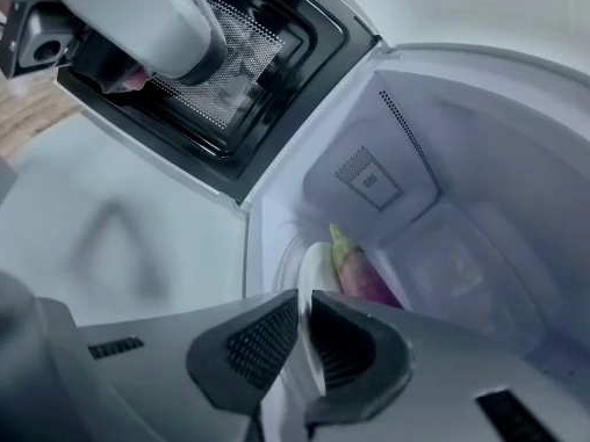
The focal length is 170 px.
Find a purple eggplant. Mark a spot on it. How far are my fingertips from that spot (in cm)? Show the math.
Where the fingertips would meet: at (296, 288), depth ≈ 10.7 cm
Purple eggplant: at (360, 273), depth ≈ 14.0 cm
Forward = object depth - fingertip depth = 14.0 - 10.7 = 3.3 cm
Right of the fingertips ≈ 5.2 cm
Down from the fingertips ≈ 0.4 cm
Total distance = √(forward² + right² + down²) = √(3.3² + 5.2² + 0.4²) = 6.2 cm
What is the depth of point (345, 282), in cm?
14.0
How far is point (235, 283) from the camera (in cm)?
16.3
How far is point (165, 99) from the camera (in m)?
0.14
